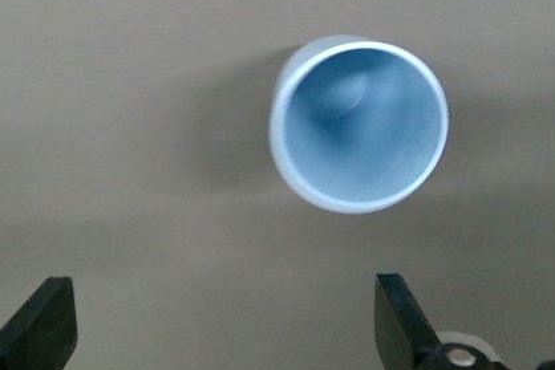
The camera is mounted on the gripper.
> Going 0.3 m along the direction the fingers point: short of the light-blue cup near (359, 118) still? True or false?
false
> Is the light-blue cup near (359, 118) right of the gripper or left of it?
right
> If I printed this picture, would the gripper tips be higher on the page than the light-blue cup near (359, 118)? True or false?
false
